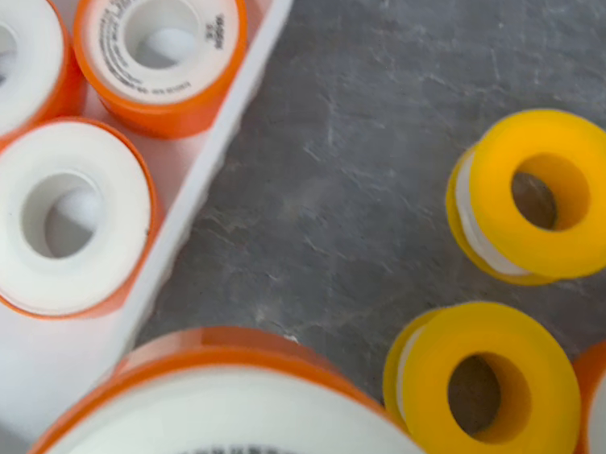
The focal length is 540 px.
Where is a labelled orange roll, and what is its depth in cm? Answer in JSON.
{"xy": [160, 29], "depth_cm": 23.0}
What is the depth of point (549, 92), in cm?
22.7
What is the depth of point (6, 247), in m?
0.199
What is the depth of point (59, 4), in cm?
25.0
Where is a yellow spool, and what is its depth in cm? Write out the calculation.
Position in the image: (541, 143)
Opposite edges: (526, 111), (557, 279)
Apparent size = √((557 - 526)² + (279 - 111)²) = 171 px
Real size ≈ 5.7 cm
Distance from the camera = focal length · real size / apparent size = 540 · 5.7 / 171 = 18.0 cm
